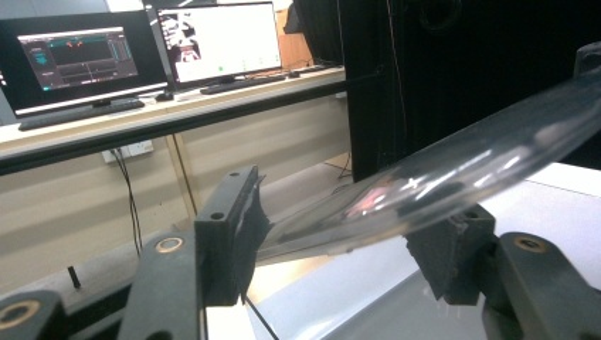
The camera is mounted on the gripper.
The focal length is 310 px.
Tell me the distance between the surface at 129,38 and the surface at 81,177. In m, please. Reply in plain English. -> They're about 0.67 m apart.
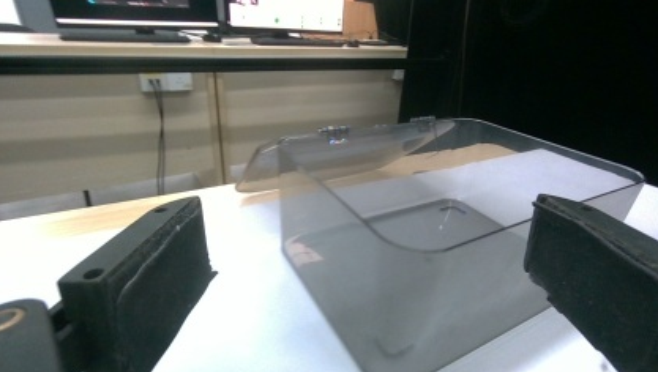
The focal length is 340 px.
Tell me the distance between the surface at 52,96 and the surface at 562,106. In m, please. Reply in plain English. -> They're about 1.68 m apart.
